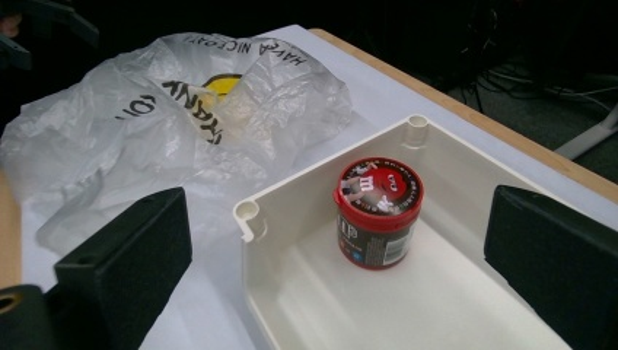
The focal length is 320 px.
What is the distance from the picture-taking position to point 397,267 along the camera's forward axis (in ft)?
0.898

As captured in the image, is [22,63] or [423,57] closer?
[22,63]

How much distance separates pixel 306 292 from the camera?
0.262m

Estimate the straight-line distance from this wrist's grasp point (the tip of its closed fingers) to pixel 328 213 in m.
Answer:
0.187

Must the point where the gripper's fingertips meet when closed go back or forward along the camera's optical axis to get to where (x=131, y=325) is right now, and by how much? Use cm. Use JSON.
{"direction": "back", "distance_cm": 4.6}

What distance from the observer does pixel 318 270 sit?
27.4 cm

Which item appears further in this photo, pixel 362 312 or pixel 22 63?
pixel 22 63

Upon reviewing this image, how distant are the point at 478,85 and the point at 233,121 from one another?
5.831ft

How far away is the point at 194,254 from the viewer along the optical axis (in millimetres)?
293

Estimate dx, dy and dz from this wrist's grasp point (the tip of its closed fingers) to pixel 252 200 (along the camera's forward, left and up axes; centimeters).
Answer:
(11.8, 4.9, -1.2)

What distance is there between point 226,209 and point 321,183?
0.117 metres

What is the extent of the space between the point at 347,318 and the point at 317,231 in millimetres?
83

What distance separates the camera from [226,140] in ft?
1.083

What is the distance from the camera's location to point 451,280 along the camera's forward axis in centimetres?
26.3

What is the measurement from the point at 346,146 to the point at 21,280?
0.349m

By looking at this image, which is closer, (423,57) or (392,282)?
(392,282)

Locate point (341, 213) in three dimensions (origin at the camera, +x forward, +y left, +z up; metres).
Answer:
(0.246, -0.026, -0.030)

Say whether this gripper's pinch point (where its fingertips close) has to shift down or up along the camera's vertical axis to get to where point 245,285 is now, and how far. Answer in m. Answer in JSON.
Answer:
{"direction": "down", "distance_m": 0.076}

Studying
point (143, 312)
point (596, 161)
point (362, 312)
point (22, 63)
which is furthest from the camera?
point (596, 161)

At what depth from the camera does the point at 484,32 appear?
1701mm

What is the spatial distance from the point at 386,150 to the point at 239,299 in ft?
0.601

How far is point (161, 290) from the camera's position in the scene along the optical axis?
7.7 centimetres

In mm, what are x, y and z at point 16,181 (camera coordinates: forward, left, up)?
(330, 306, -7)

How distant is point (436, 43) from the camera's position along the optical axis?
1.537m

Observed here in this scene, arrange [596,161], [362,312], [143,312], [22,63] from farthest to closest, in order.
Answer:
1. [596,161]
2. [22,63]
3. [362,312]
4. [143,312]

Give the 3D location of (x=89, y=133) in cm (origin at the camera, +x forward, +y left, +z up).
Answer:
(36.0, 25.0, 4.7)

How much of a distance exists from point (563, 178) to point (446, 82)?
4.808 ft
